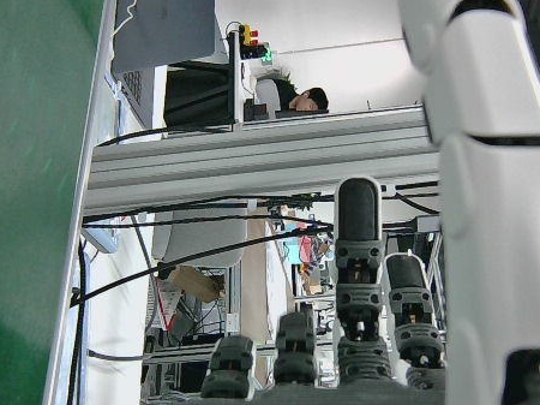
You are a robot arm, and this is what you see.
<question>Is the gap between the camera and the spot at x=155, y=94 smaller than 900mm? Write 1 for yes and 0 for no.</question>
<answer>0</answer>
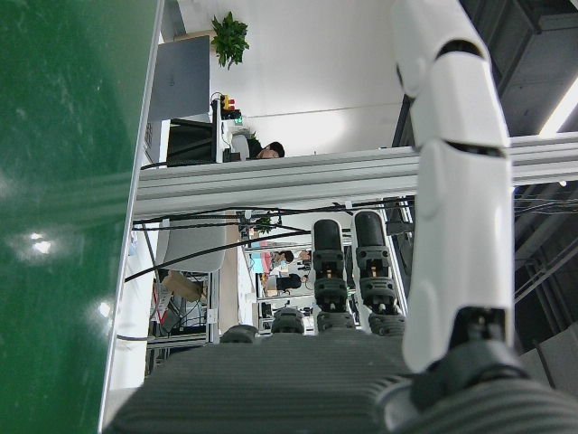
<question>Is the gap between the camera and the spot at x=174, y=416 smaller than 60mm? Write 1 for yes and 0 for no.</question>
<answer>0</answer>
